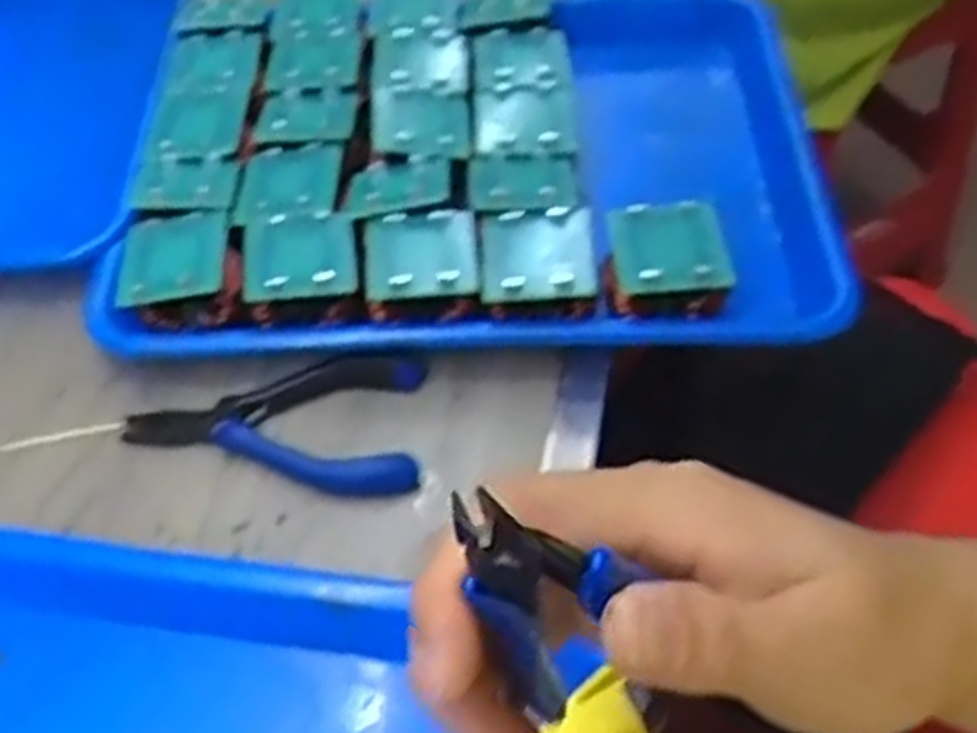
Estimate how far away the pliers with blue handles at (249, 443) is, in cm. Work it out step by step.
Edge pixels: (122, 439), (425, 366)
Physical size ≈ 12.9 cm
Size in the image = sqrt((425 - 122)^2 + (439 - 366)^2) = 312 px
Focal length ≈ 1060 px
Distance from the camera = focal length * physical size / size in the image = 1060 * 12.9 / 312 = 43.8 cm
